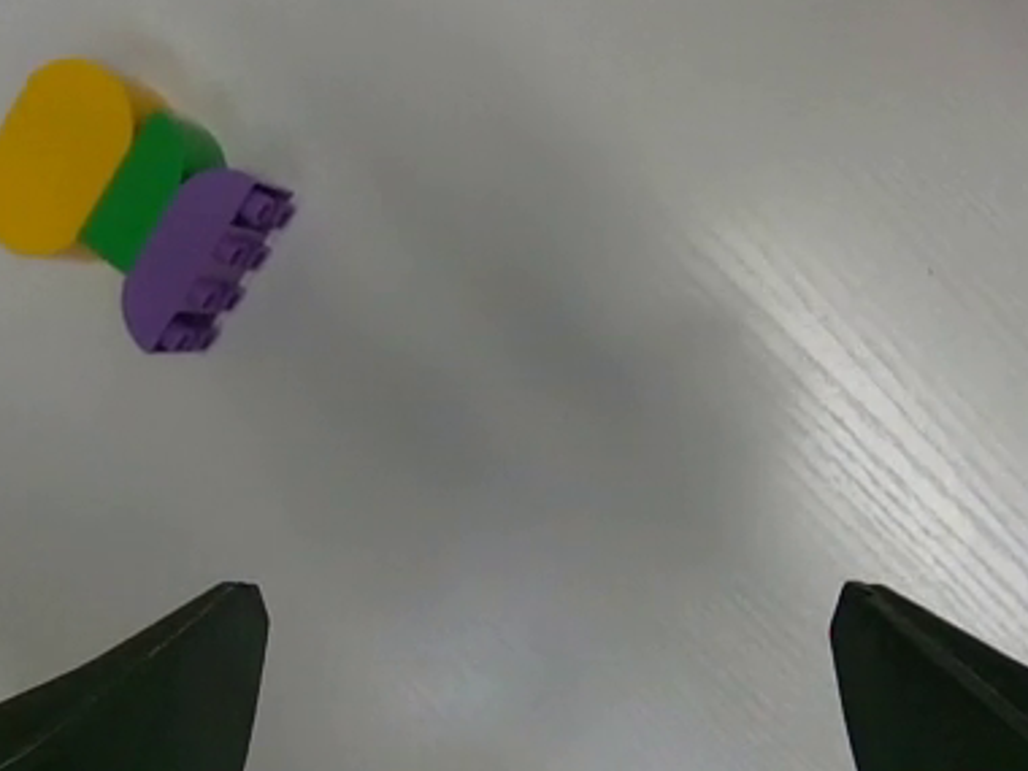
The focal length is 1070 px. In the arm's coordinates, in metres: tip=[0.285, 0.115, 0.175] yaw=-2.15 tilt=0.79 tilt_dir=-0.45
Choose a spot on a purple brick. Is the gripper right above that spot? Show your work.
Purple brick: at (206, 242)
Where the gripper would land: (630, 478)
Offset right in the image ≈ -0.125 m
Offset up in the image ≈ 0.074 m
Image right, in the arm's axes = (cos(yaw), sin(yaw)) = (cos(-2.15), sin(-2.15)) = (-0.547, -0.837)
Image up, in the arm's axes = (-sin(yaw), cos(yaw)) = (0.837, -0.547)
Move = offset right · image right + offset up · image up = -0.125 · (-0.547, -0.837) + 0.074 · (0.837, -0.547) = (0.130, 0.064) m
Goal = tip + move = (0.285, 0.115) + (0.130, 0.064) = (0.415, 0.179) m
Distance to move = √(0.130² + 0.064²) = 0.145 m
Lined up (within 0.02 m)? 0.145 ≥ 0.02, so no
